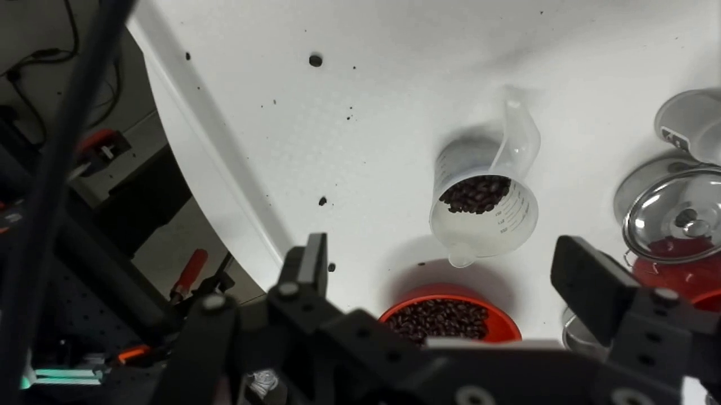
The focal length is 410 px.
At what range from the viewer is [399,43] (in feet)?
1.159

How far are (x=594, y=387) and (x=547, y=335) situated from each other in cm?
51.7

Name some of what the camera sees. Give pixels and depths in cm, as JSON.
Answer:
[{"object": "bowl", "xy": [500, 325], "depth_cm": 48.1}, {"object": "tray", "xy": [366, 169], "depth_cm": 41.9}, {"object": "jug", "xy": [478, 232], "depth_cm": 37.9}]

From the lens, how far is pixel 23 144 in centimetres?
41.7

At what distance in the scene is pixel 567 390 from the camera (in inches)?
3.30

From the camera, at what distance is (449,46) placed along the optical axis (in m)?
0.352

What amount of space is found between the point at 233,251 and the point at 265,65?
0.765 ft

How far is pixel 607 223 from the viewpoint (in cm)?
43.0

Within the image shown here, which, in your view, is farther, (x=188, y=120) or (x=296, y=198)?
(x=296, y=198)

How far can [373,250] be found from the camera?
47.3 centimetres

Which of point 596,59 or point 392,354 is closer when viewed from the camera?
point 392,354

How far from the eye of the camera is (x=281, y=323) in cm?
11.2

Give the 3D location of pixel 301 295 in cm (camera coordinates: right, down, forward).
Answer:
(-1.6, 2.6, 11.5)

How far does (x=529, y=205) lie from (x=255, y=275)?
1.099 feet

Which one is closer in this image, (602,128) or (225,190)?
(602,128)

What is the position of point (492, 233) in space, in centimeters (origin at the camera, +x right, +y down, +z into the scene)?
(11.8, 2.7, 37.0)

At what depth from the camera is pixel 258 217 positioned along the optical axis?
1.468 ft

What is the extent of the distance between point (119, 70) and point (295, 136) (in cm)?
97.2
